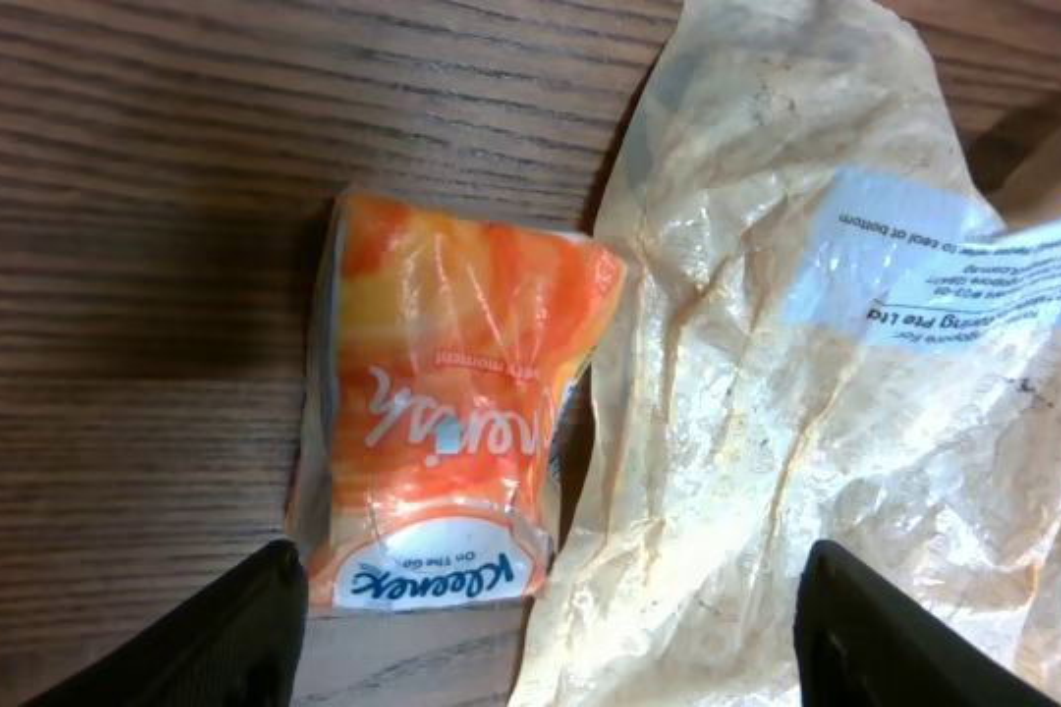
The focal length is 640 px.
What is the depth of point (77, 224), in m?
0.113
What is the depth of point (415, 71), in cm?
12.1
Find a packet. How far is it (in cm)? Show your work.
Location: (466, 305)
Endpoints: (405, 608), (481, 222)
Span in the image = sqrt((481 - 405)**2 + (608 - 222)**2) = 393 px
Real span ~ 7.0 cm
Distance from the camera = focal length * real span / span in the image = 640 * 7.0 / 393 = 11.4 cm
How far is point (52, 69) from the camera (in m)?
0.106
